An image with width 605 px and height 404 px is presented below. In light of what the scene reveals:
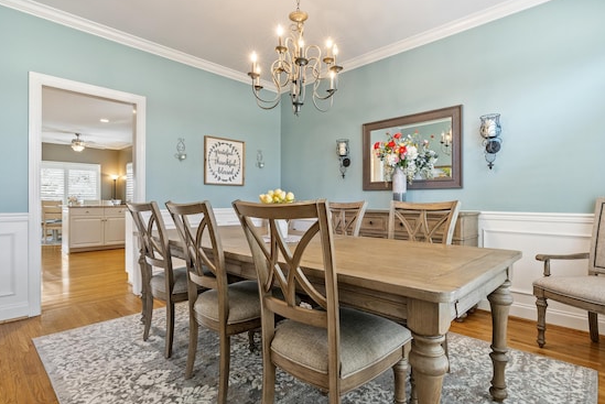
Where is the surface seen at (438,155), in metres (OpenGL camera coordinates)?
(1.33, 0.46, -3.28)

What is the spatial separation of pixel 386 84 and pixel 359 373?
128 inches

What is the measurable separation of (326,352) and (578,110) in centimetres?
276

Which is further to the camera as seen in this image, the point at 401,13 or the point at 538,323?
the point at 401,13

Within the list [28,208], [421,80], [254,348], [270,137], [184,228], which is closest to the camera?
[184,228]

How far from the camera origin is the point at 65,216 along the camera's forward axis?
6.24 metres

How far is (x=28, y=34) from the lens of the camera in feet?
9.07

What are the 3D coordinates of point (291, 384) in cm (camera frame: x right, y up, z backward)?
(-6, -99, -177)

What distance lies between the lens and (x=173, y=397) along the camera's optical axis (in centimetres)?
164

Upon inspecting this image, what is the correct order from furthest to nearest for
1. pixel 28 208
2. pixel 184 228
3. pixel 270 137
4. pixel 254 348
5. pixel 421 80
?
pixel 270 137, pixel 421 80, pixel 28 208, pixel 254 348, pixel 184 228

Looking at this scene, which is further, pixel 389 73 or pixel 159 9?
pixel 389 73

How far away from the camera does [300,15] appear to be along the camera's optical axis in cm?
207

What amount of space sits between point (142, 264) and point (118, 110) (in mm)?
4321

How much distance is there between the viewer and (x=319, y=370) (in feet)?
3.66

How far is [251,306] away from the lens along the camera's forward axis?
166 cm

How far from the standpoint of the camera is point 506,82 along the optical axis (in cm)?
289

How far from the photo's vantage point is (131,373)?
6.14 ft

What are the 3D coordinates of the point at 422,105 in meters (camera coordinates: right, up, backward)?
(1.22, 0.99, -3.39)

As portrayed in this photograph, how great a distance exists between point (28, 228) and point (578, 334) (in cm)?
455

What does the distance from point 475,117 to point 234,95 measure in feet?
9.34

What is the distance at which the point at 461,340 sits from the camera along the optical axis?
2393 millimetres

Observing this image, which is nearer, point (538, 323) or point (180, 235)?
point (180, 235)

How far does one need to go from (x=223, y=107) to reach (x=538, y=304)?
377 cm
